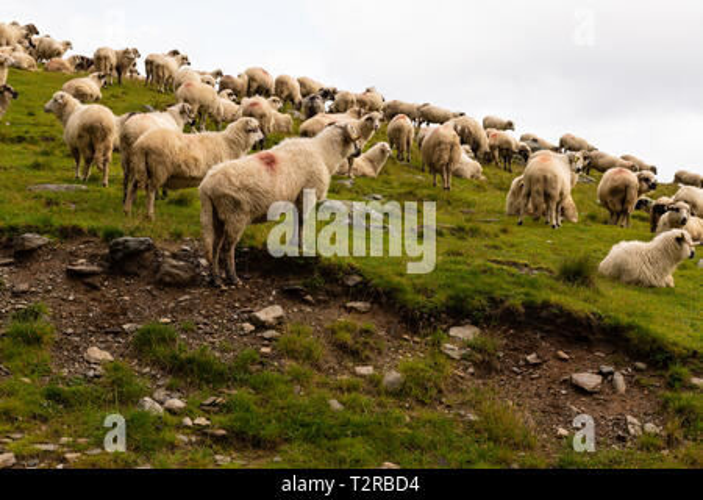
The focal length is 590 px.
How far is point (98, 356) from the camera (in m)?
7.90
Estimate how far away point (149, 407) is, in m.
6.97
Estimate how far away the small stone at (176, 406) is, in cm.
710.7
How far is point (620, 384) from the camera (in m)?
8.43
